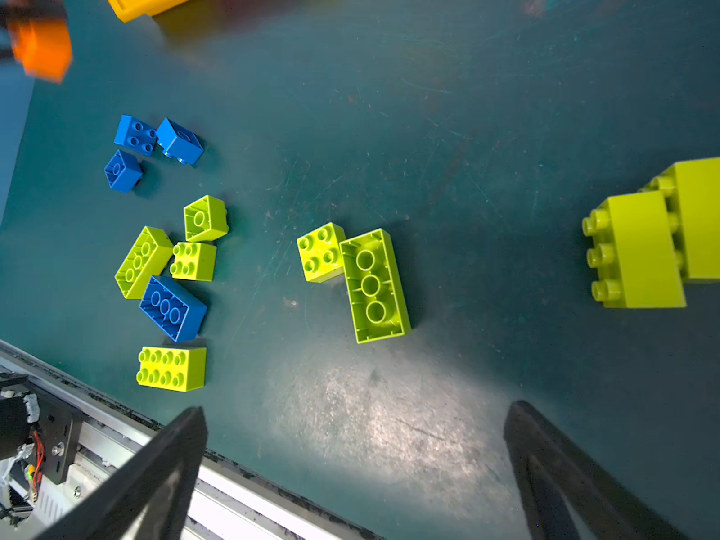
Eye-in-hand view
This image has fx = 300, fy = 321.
Do we move right or left to line up with the small green lego at (380,313)?
Right.
quick check: the lime brick at (146,261) left or right of the tool tip
Left.
fingertips to the lime brick at (146,261), forward component along the gripper's pointing direction only? Answer in centimetres.
20.4 centimetres.
What's the remaining forward stroke to the small green lego at (380,313)? Answer in centimetres.
9.5 centimetres.
